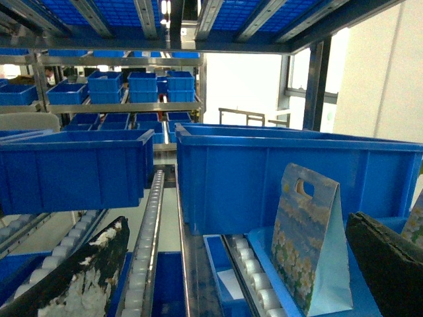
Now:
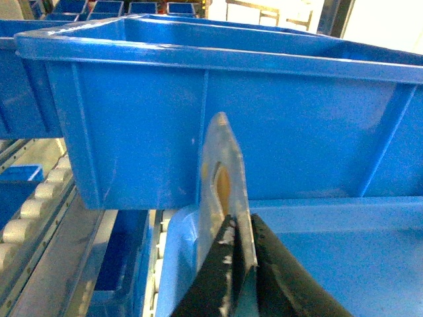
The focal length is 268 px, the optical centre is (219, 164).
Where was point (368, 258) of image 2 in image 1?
hidden
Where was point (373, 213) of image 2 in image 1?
hidden
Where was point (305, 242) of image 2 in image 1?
hidden
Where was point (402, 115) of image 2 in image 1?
[367, 166]
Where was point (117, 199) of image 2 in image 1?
[214, 225]
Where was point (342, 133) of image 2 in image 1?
[338, 178]
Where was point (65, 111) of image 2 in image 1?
[196, 171]
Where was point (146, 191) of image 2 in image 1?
[231, 219]
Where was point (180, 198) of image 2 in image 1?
[250, 223]
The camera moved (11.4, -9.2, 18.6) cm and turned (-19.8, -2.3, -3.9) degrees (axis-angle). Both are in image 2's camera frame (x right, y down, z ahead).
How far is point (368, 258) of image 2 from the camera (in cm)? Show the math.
Match in image 1: hidden, so can't triangulate
Depth ≈ 27.9 cm
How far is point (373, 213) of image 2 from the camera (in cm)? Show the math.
Match in image 1: hidden, so can't triangulate
Depth ≈ 31.0 cm
